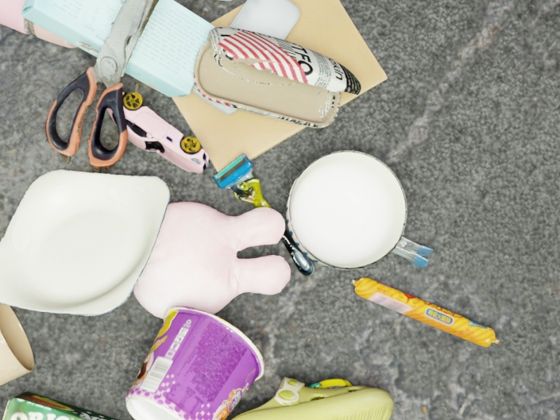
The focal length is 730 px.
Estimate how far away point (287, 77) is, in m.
0.68
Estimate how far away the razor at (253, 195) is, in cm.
75.0
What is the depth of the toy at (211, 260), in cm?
72.7
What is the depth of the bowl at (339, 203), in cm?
73.1
